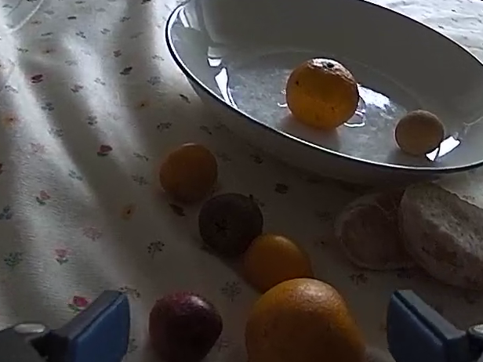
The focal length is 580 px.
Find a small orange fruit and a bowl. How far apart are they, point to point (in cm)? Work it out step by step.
Small orange fruit: at (274, 260), depth ≈ 21.5 cm
Bowl: at (234, 41), depth ≈ 35.9 cm
Difference in the image plane ≈ 11.4 cm
Depth difference = 35.9 - 21.5 = 14.4 cm
Straight-line distance = √(difference in the image plane² + depth difference²) = √(11.4² + 14.4²) = 18.4 cm
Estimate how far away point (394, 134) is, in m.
0.31
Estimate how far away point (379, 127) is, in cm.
33.0
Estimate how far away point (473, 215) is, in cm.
25.1
